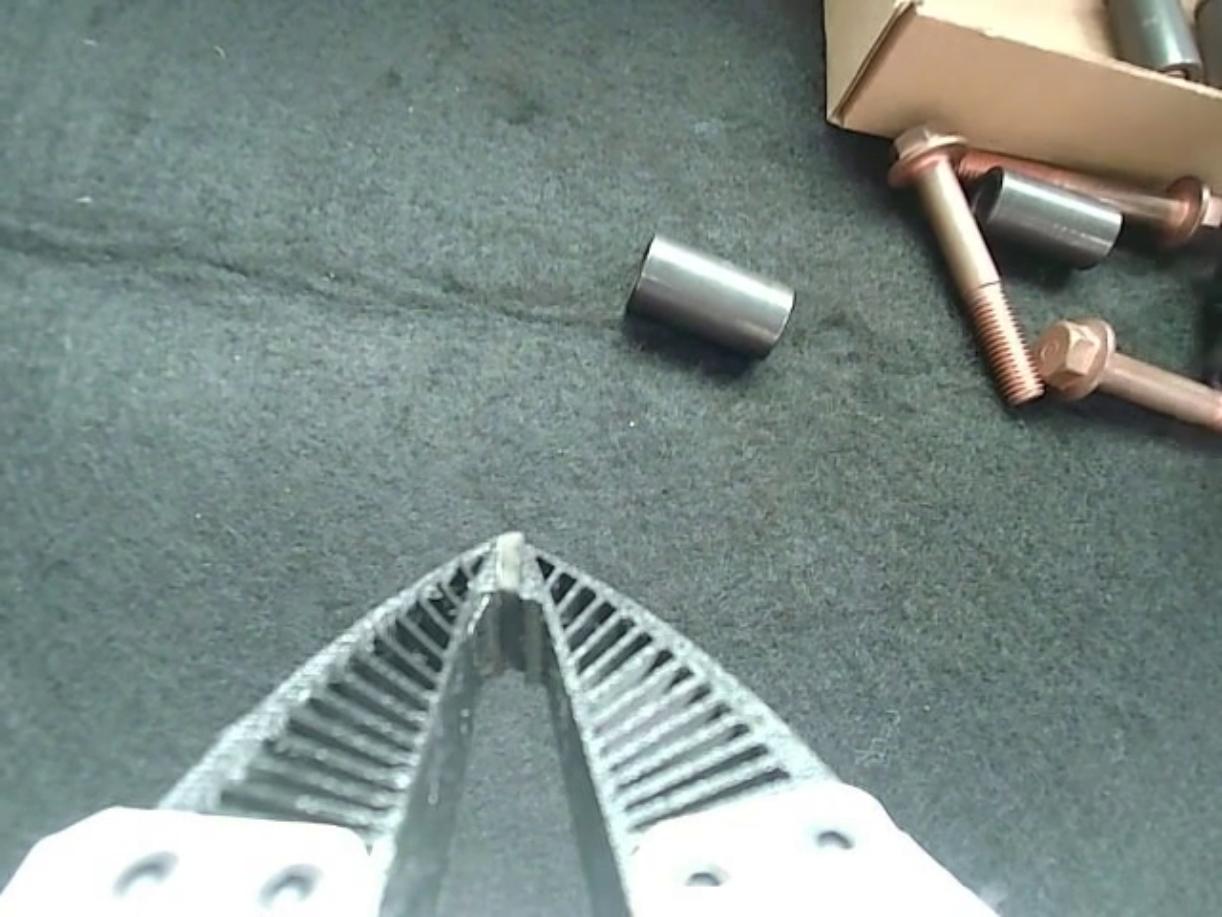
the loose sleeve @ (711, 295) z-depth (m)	0.184
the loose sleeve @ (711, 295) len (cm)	3.3
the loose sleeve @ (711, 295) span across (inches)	0.7
